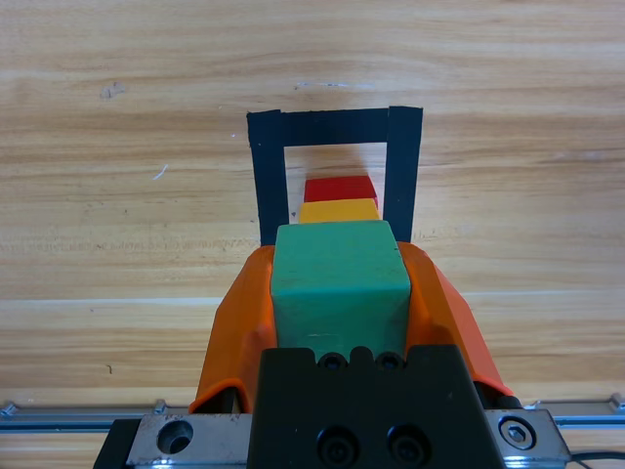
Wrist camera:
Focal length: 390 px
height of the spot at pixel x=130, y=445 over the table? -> 7.3 inches.
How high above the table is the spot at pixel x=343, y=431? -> 7.4 inches.
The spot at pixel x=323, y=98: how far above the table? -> 0.0 inches.
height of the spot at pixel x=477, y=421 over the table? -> 7.4 inches.
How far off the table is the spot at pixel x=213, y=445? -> 7.3 inches.
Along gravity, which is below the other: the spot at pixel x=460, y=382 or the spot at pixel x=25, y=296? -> The spot at pixel x=25, y=296.
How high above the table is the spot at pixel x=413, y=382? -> 7.1 inches.
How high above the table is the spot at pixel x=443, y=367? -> 7.0 inches.
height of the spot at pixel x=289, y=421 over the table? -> 7.4 inches.
